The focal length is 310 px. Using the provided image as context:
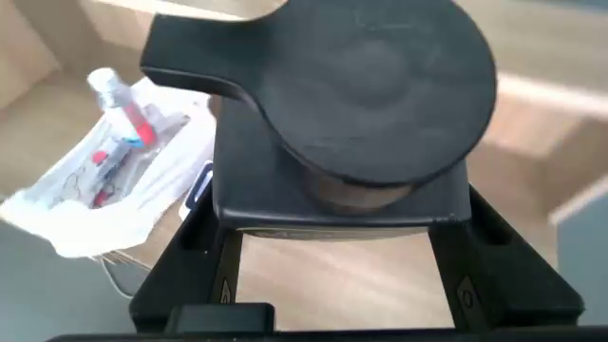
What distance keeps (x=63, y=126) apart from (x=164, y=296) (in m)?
0.791

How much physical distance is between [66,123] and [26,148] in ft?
0.296

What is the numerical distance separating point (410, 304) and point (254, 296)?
24.5 centimetres

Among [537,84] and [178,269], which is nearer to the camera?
[178,269]

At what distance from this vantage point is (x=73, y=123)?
678mm

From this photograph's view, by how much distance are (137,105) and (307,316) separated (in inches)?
18.03

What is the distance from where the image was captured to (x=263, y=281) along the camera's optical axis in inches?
19.63

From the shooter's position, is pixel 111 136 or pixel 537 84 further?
pixel 111 136

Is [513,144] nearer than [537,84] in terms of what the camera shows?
No

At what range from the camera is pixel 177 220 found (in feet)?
1.813

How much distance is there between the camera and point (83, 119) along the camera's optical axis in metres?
0.686

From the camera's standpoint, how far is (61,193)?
52.4 centimetres

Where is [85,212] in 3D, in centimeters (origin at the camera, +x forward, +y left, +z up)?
(44.6, 31.7, -6.6)

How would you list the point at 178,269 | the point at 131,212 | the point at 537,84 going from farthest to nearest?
1. the point at 131,212
2. the point at 537,84
3. the point at 178,269

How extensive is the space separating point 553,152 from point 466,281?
0.668 metres

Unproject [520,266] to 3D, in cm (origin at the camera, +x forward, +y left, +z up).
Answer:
(7.4, -5.2, -2.4)

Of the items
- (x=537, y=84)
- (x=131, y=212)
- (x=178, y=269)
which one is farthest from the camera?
(x=131, y=212)

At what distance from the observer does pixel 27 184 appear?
1.940 feet

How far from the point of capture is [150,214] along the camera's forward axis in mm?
547

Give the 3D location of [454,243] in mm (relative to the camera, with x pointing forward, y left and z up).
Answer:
(91, -44, -22)

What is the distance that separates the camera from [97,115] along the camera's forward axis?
0.692 m

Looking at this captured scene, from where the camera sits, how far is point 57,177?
1.718 feet
